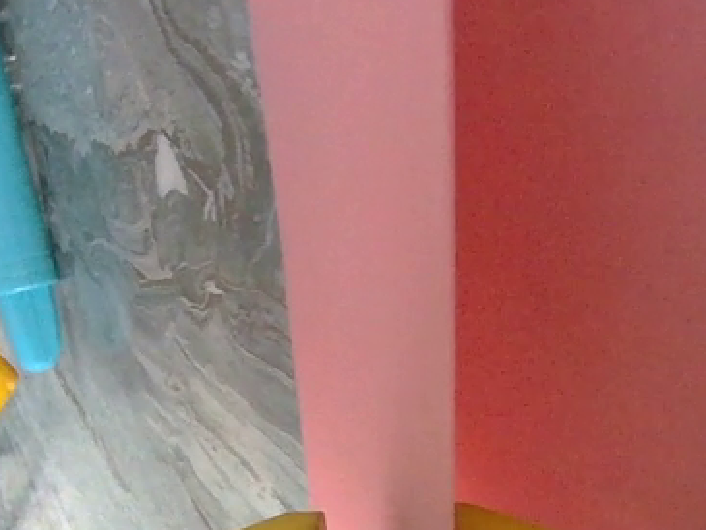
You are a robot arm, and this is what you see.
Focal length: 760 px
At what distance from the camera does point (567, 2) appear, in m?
Approximately 0.094 metres.

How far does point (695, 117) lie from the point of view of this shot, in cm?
Roughly 8.3 centimetres.

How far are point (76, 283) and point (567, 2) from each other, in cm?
Straight line: 27.3 centimetres.

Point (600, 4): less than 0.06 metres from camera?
No

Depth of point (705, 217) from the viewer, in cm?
8.4 centimetres or so.

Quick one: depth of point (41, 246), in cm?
It's about 33.2 centimetres away.

